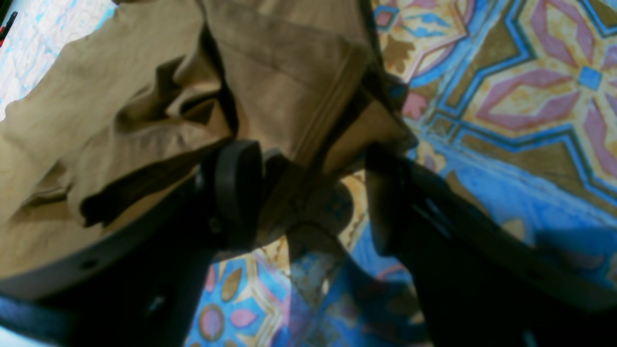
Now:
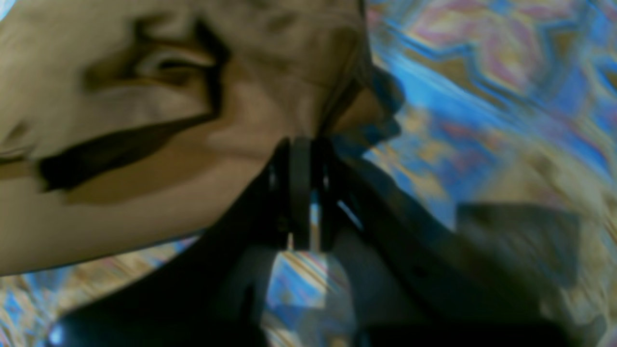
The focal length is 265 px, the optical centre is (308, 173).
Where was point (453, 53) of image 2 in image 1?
[571, 155]
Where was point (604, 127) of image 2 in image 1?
out of view
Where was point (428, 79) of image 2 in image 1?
[535, 191]
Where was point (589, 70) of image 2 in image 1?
out of view
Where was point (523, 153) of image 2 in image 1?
out of view
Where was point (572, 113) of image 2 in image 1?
out of view
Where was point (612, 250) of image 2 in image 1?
out of view
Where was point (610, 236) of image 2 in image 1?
out of view
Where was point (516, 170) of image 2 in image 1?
out of view
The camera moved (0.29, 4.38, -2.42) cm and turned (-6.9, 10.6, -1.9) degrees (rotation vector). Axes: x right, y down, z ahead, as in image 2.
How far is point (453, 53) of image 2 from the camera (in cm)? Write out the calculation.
Match in image 1: (571, 155)
Lens distortion: small
Without the rotation = (571, 155) rotated by (6.9, -10.6, 1.9) degrees = (491, 134)
Shift in y = 134 - 53 = 81 px
Pixels from centre = 134 - 173 = -39 px
Depth = (focal length * move down - pixels from centre * move ahead) / shift = (265 * 4.38 - (-39) * (-2.42)) / 81 = (1160.7 - 94.38) / 81 = 1066.32 / 81 = 13.2 cm
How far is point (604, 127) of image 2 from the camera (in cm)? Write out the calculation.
Match in image 1: out of view, so can't triangulate
Estimated depth ≈ 11.2 cm
